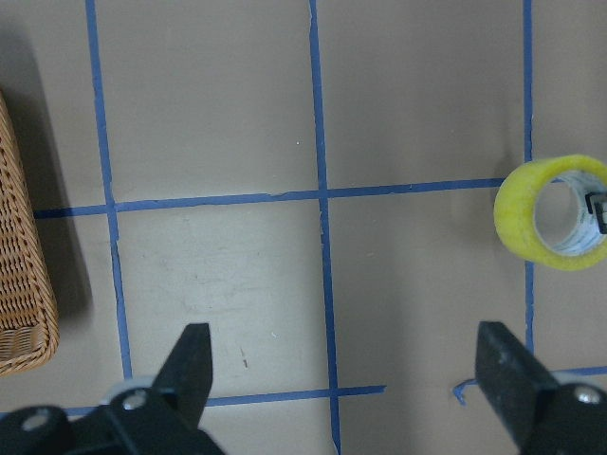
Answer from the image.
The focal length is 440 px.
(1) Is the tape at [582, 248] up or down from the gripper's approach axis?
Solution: It's down in the gripper's frame.
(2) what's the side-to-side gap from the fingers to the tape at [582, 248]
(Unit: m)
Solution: Estimate: 0.263 metres to the right.
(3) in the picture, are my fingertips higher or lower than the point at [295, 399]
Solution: In the picture, the fingertips appear higher than the point at [295, 399].
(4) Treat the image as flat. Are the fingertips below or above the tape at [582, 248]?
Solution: The fingertips appear below the tape at [582, 248] in the image.
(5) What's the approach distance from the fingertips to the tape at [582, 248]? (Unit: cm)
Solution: 30.2 centimetres forward.
